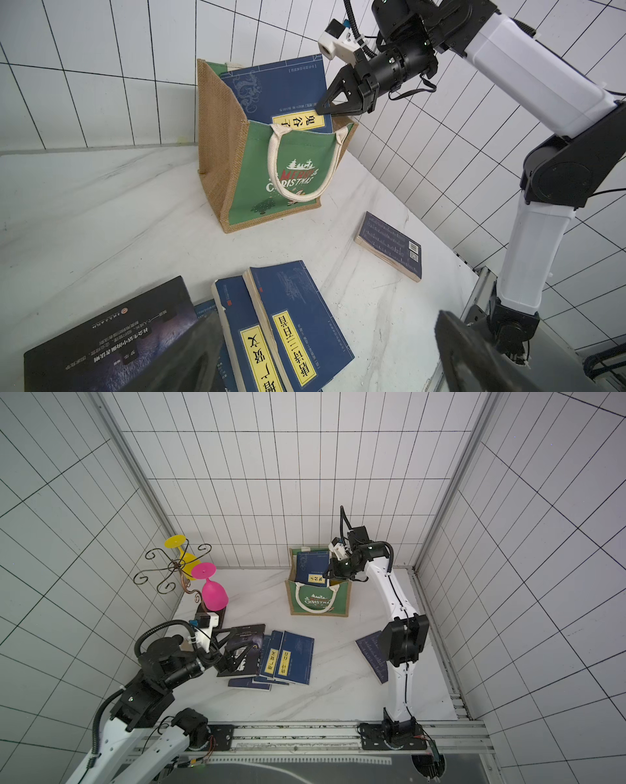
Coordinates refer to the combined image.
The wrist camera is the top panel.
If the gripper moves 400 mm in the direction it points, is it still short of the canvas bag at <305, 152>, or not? No.
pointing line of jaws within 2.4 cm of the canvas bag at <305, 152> No.
